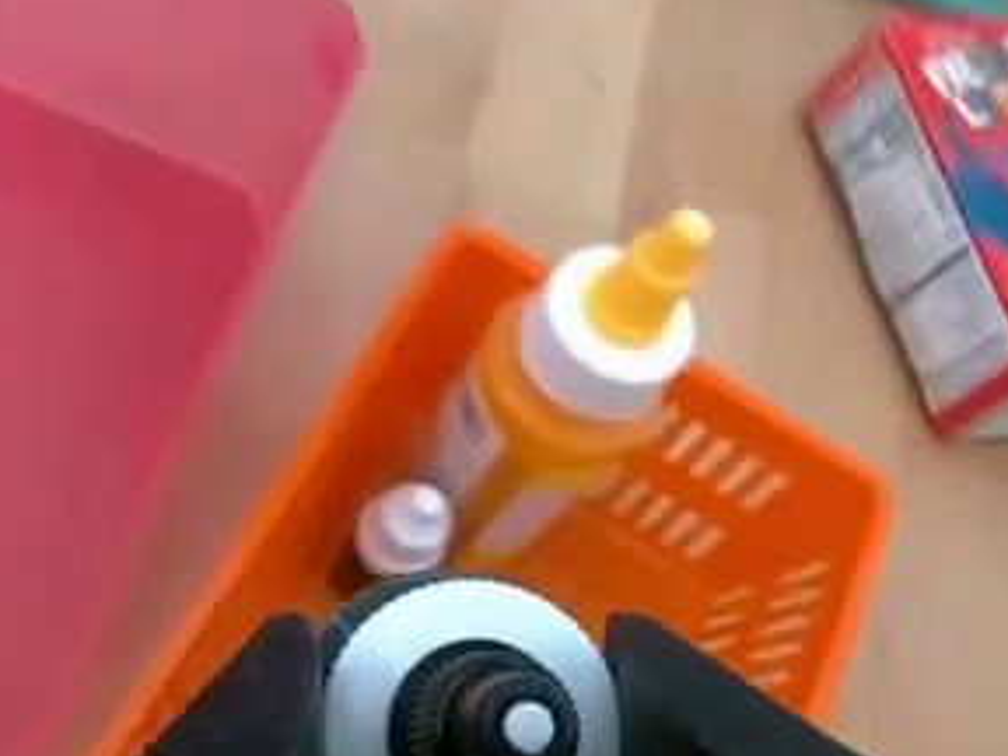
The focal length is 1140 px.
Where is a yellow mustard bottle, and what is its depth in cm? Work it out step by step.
Pixel: (582, 358)
Edges: (502, 313), (638, 449)
Size in pixels = √((638 - 502)² + (449 - 313)²) = 192 px
Real size ≈ 3.4 cm
Depth = focal length · real size / size in pixels = 1140 · 3.4 / 192 = 20.2 cm
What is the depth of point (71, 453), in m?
0.262
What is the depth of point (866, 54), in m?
0.333
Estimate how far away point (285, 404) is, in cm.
28.0
